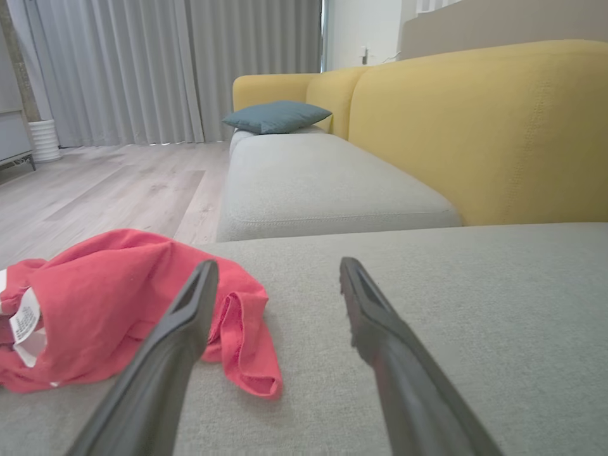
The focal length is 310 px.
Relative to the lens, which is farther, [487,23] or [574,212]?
[487,23]

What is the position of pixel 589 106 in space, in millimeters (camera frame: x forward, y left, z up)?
(601, -528, 226)

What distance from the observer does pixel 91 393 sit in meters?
0.224

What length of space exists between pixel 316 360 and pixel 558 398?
0.600ft

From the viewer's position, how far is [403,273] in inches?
14.93

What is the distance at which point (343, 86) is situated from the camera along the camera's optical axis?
1.719 meters

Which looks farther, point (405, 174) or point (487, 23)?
point (487, 23)

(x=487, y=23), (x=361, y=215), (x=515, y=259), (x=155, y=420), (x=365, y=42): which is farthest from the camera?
(x=365, y=42)

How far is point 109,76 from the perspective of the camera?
10.453ft

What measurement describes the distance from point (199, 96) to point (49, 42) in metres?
1.601

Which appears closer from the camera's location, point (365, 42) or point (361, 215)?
point (361, 215)

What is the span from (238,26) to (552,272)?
3714 mm

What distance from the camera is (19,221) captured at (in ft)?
4.695

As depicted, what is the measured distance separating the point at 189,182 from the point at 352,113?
1161 mm

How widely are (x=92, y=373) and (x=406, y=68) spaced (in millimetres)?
1239

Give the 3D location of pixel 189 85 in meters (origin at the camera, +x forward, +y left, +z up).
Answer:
(3.336, 1.258, 1.567)

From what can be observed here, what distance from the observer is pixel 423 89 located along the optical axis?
96.7 cm

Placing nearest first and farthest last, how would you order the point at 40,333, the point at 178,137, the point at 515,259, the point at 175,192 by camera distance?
1. the point at 40,333
2. the point at 515,259
3. the point at 175,192
4. the point at 178,137

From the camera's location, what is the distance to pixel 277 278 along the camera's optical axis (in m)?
0.371

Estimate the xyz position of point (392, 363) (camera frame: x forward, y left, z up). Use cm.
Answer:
(6.9, -2.0, -3.0)

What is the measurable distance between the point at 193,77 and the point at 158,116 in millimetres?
587

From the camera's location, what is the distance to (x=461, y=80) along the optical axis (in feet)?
2.638

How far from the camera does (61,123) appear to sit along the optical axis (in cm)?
325.7
